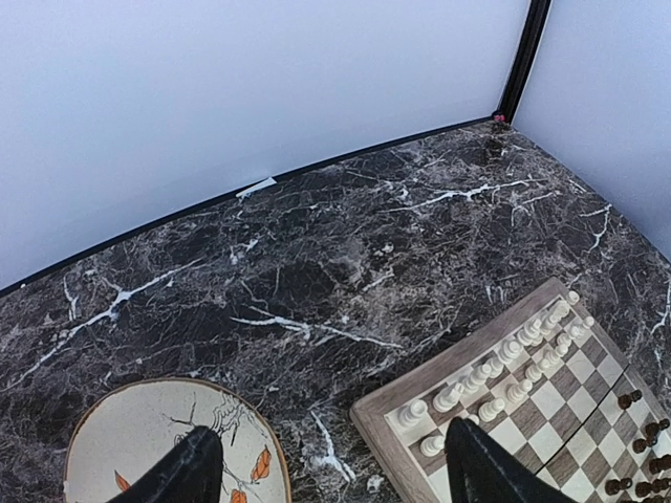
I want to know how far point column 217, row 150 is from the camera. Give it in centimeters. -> Around 44.1 cm.
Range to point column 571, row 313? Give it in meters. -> Around 0.335 m.
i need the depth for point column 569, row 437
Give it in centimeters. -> Around 24.6 cm.
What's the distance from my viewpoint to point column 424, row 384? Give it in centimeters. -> Around 28.8 cm.
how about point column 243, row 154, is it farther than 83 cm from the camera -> No.
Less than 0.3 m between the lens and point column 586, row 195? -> No.
